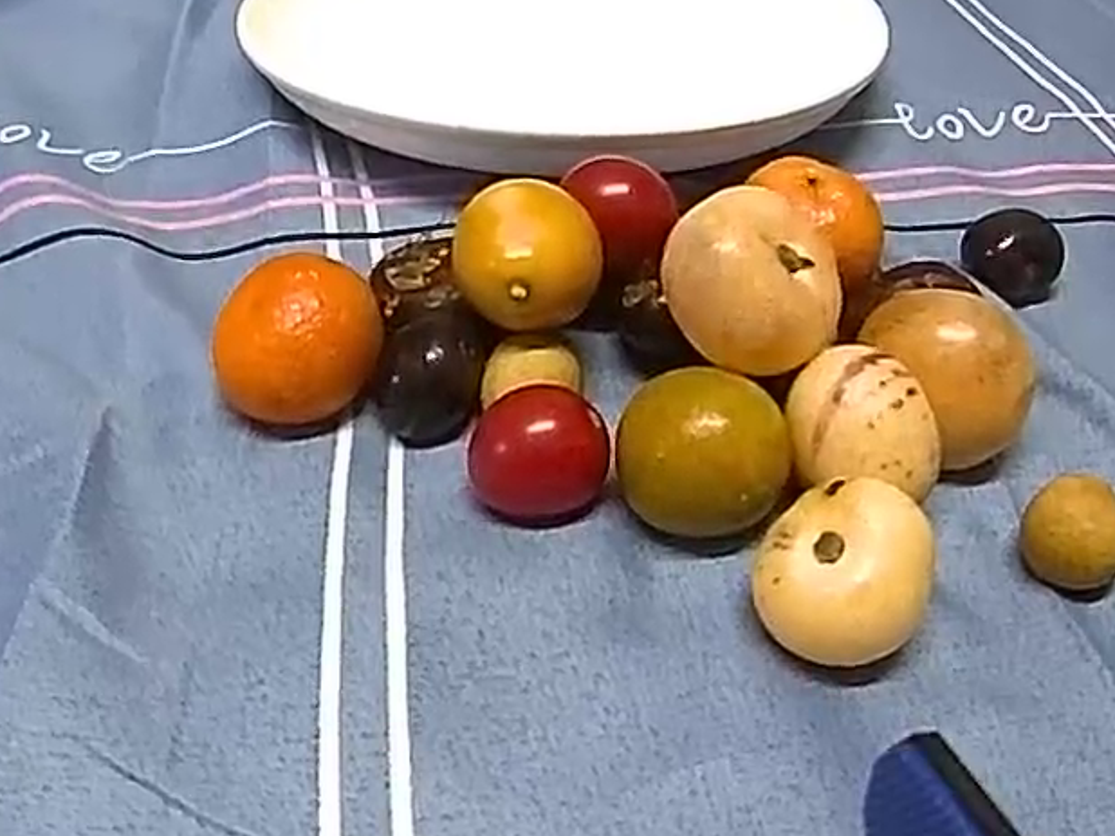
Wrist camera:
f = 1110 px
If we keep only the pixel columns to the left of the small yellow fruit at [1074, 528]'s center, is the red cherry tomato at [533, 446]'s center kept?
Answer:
Yes
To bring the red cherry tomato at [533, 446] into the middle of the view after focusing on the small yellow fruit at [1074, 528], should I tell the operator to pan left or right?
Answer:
Left
